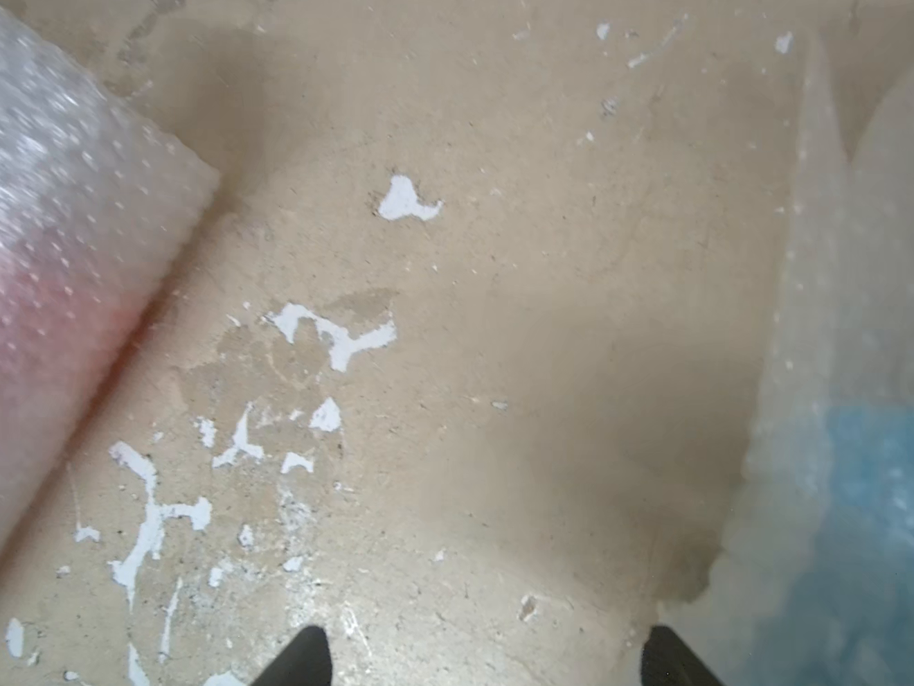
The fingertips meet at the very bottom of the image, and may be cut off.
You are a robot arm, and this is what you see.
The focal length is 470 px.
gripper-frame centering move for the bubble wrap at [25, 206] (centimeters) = left 17; up 7
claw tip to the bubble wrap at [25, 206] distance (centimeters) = 22
